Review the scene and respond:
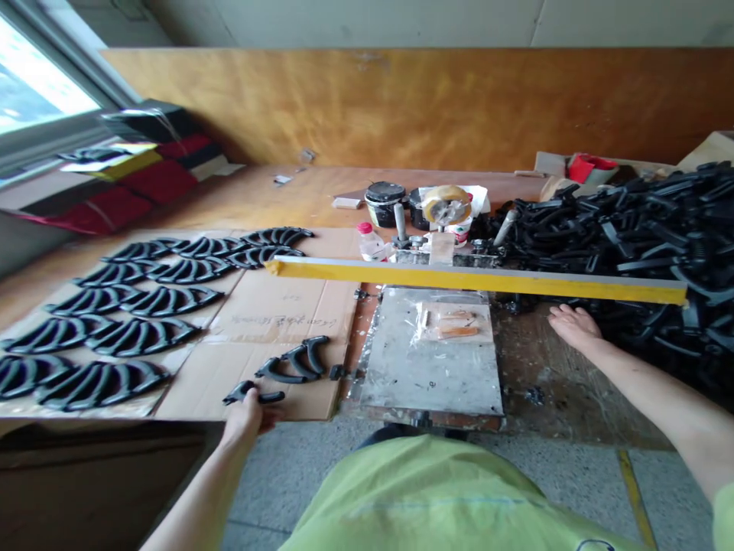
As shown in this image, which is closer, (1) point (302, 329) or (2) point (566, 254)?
(2) point (566, 254)

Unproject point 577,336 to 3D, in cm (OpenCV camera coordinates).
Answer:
(39.7, 15.5, 38.0)

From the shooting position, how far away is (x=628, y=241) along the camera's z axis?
0.40 m

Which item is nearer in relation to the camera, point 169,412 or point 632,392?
point 632,392

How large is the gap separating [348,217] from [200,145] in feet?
2.72

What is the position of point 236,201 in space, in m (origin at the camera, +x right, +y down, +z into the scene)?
(-0.520, -0.407, 1.127)

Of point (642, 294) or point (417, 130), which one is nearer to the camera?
point (642, 294)

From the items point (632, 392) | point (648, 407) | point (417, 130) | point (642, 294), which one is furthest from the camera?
point (417, 130)

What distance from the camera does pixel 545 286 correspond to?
12.4 cm

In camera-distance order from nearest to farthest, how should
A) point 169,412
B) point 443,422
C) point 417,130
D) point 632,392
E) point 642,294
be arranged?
point 642,294 < point 632,392 < point 443,422 < point 169,412 < point 417,130

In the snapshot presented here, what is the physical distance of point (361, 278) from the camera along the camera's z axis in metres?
0.16

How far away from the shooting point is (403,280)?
14.8 centimetres

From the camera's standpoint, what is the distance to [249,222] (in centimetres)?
100.4

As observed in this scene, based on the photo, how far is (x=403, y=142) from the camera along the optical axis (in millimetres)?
1026

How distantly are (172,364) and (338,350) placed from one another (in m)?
0.36

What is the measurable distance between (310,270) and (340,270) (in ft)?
0.07

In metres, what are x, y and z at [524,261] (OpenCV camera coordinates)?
(0.446, -0.054, 0.604)

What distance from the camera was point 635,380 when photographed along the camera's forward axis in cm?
25.1

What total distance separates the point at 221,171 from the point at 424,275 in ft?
5.06

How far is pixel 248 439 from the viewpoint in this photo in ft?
1.34

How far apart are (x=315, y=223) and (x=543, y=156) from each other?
858 millimetres

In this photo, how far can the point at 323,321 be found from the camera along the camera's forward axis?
616 mm

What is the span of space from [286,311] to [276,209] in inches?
24.36
